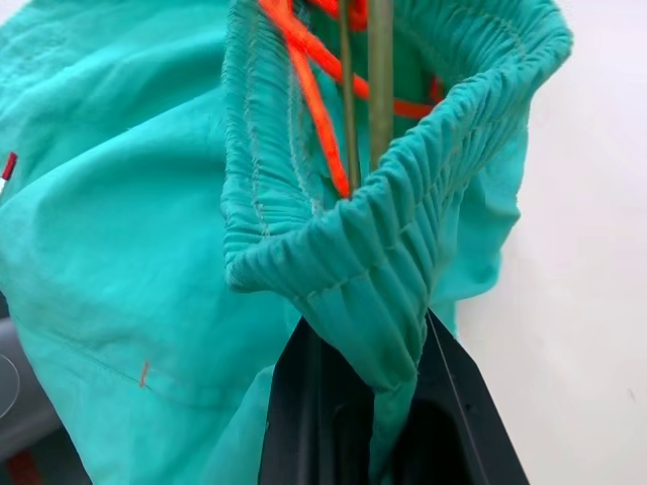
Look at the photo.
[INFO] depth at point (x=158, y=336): 116 mm
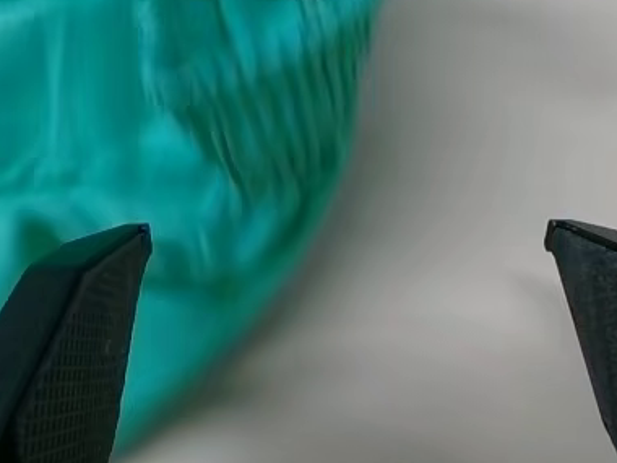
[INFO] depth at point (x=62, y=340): 67 mm
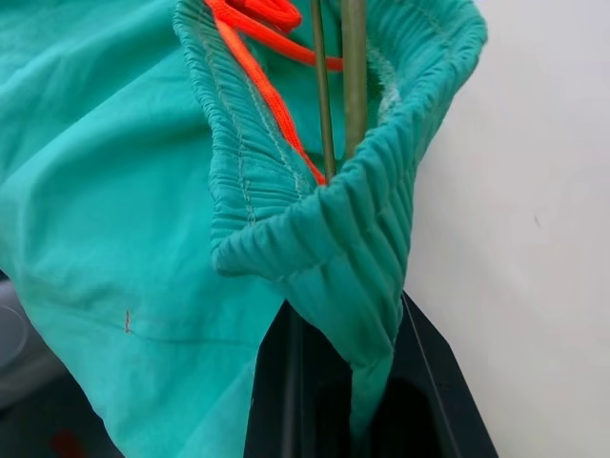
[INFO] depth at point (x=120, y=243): 131 mm
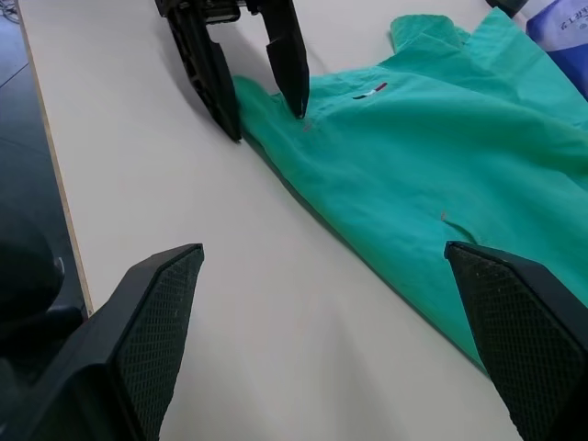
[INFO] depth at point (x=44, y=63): 203 mm
